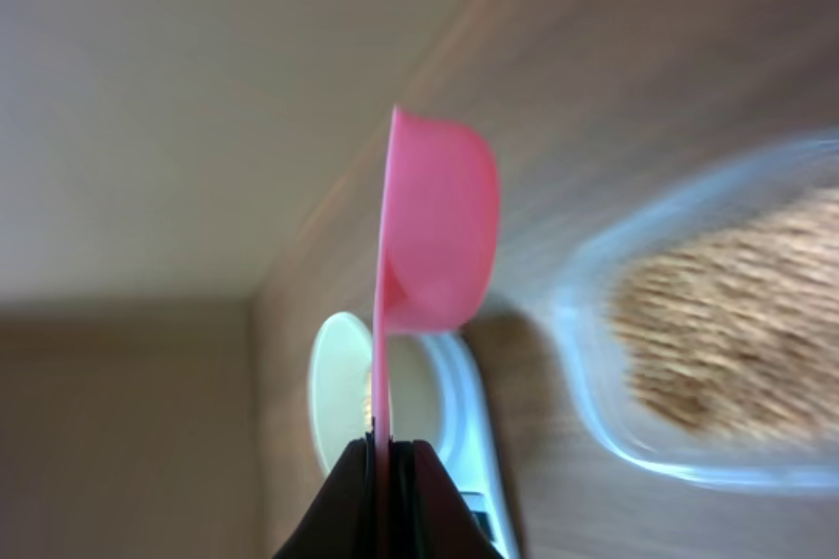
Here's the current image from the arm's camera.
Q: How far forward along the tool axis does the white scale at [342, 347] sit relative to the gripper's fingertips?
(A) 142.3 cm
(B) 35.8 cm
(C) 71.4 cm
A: (B) 35.8 cm
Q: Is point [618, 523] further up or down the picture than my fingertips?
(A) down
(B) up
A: (A) down
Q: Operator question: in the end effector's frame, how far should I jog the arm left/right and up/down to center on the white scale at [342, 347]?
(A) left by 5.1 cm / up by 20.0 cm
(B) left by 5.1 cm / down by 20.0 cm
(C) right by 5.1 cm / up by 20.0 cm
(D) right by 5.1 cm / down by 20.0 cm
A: (B) left by 5.1 cm / down by 20.0 cm
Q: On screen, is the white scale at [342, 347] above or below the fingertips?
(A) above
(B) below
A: (A) above
